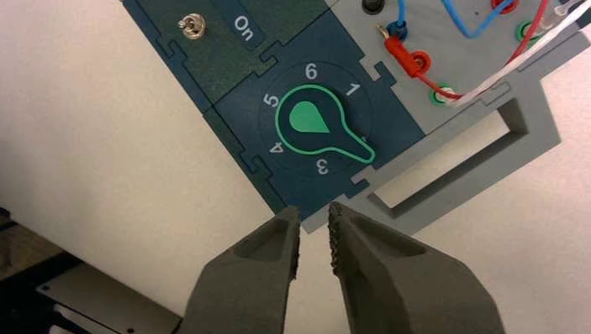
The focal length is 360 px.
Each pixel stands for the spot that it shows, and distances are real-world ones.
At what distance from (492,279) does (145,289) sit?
0.353 m

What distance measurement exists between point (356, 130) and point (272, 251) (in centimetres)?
15.4

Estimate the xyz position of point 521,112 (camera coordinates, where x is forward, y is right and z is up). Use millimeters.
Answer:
(216, 138, 34)

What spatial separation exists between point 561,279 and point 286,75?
0.285 meters

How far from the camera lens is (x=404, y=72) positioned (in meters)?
0.223

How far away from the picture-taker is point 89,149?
386mm

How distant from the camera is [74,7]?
0.362 m

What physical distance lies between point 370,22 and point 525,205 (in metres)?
0.203

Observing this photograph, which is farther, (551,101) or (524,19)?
(551,101)

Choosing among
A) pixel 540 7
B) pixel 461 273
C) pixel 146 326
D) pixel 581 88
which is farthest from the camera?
pixel 146 326

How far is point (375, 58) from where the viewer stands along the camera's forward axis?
0.738 ft

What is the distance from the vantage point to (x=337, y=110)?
0.232 meters

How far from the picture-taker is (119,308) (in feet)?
1.813

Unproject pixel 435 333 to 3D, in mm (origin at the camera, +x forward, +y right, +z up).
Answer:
(71, 27, -33)

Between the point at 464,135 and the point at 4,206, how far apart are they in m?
0.510

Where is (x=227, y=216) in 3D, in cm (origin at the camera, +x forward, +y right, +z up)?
(36.3, -6.9, -5.0)

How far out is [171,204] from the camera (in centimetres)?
37.6

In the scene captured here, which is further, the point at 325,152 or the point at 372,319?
the point at 325,152

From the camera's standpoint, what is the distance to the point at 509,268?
0.309 metres

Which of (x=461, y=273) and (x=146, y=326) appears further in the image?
(x=146, y=326)

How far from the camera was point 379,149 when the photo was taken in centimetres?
23.2

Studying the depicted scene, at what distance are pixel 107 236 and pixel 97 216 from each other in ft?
0.080

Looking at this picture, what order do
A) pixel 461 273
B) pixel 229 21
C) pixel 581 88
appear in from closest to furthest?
pixel 461 273, pixel 229 21, pixel 581 88
